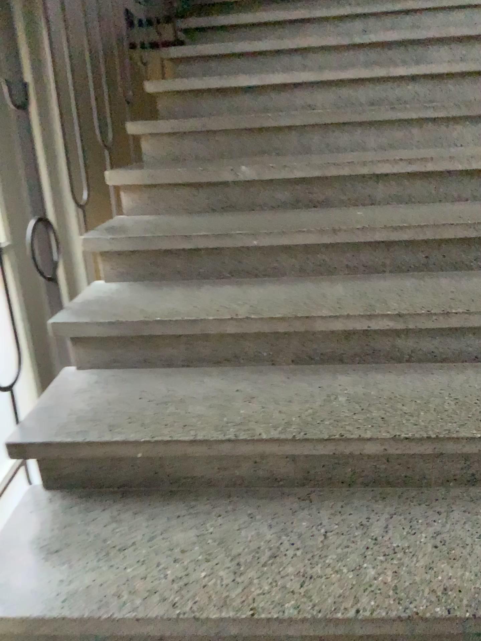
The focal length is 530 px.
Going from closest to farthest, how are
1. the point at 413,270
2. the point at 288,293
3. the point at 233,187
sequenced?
the point at 288,293, the point at 413,270, the point at 233,187

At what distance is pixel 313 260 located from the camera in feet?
5.45

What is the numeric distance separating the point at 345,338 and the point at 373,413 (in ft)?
0.91

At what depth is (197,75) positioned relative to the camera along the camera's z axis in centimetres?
261

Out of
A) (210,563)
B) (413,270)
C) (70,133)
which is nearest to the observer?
(210,563)

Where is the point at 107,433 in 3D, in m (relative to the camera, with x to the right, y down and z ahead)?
(-0.30, 0.27, 1.21)

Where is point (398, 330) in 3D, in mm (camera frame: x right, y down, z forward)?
(426, 46, 1430)

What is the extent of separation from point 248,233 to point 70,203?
1.00m

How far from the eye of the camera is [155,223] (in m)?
1.80

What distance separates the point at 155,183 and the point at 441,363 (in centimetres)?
114

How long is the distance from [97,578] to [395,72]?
88.7 inches

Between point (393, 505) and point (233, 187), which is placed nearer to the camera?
point (393, 505)

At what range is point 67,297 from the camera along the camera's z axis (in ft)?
5.54

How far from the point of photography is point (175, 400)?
1322 millimetres

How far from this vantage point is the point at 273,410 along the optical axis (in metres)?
1.25

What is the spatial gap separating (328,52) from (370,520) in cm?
227

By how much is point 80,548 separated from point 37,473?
26 cm

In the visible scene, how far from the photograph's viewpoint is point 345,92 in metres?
2.26

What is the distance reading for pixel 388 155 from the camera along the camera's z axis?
1913 mm

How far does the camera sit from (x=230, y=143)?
214 cm

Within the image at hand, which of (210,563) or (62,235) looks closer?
(210,563)

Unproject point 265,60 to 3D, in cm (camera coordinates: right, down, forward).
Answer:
(13, -126, 266)

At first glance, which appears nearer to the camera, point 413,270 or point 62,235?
point 413,270
